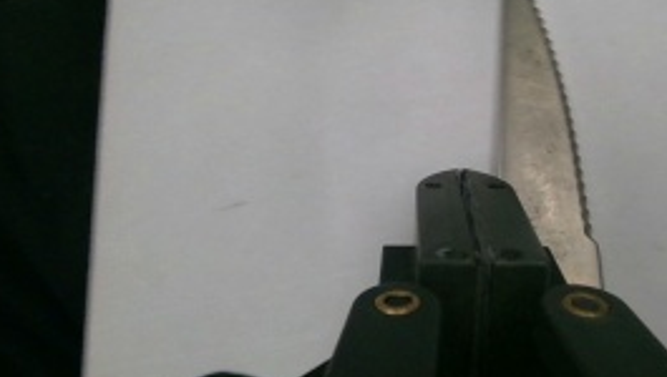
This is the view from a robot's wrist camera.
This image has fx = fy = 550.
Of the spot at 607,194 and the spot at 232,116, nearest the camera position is the spot at 607,194.
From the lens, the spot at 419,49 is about 13 cm away.
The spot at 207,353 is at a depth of 11 cm.
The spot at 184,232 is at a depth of 12 cm.
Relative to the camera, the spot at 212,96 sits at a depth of 13 cm.
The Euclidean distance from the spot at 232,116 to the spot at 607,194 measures 8 cm.
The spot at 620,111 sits 11 cm from the camera.
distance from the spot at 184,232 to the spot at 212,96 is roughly 3 cm
